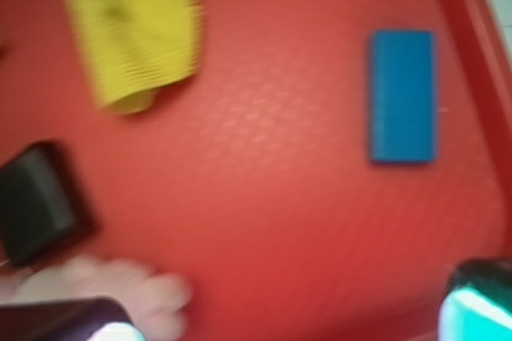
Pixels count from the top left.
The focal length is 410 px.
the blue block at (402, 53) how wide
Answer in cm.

3.0 cm

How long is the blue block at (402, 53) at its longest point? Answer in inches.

2.5 in

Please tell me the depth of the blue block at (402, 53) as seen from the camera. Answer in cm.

19.0 cm

